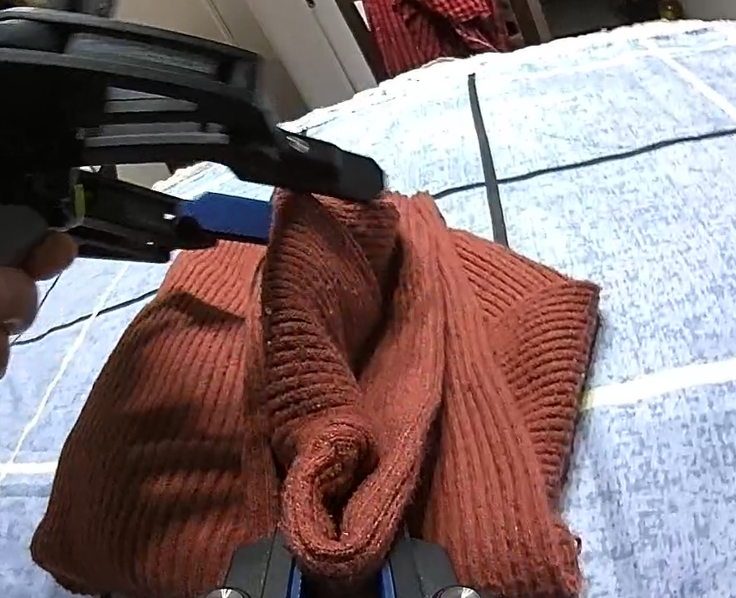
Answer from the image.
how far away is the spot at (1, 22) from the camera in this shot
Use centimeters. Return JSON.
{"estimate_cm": 8.2}
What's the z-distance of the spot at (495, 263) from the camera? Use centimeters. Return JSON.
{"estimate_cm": 19.1}
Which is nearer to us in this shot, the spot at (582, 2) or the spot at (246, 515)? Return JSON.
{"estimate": "spot at (246, 515)"}
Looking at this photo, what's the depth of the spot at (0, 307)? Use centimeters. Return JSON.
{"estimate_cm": 10.9}
